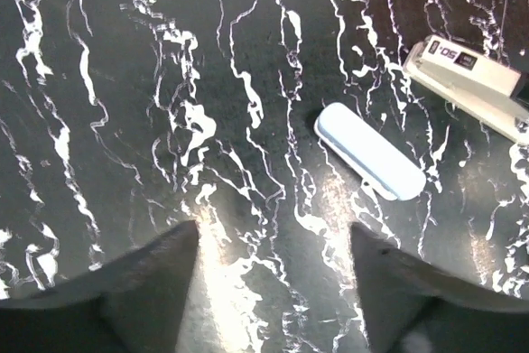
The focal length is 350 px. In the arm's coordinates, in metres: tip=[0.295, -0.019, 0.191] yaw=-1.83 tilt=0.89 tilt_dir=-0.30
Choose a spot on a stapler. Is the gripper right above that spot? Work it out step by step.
Stapler: pixel (516, 103)
Spot straight below the gripper: (263, 205)
Offset right in the image: about 0.213 m
Offset up in the image: about 0.092 m
Image right, in the arm's axes = (cos(yaw), sin(yaw)) = (cos(-1.83), sin(-1.83)) = (-0.256, -0.967)
Image up, in the arm's axes = (-sin(yaw), cos(yaw)) = (0.967, -0.256)
Move = offset right * image right + offset up * image up = 0.213 * (-0.256, -0.967) + 0.092 * (0.967, -0.256) = (0.034, -0.230) m
Goal = tip + move = (0.295, -0.019) + (0.034, -0.230) = (0.329, -0.249) m
Distance to move = sqrt(0.034^2 + (-0.230)^2) = 0.232 m
Lined up (within 0.02 m)? 0.232 >= 0.02, so no
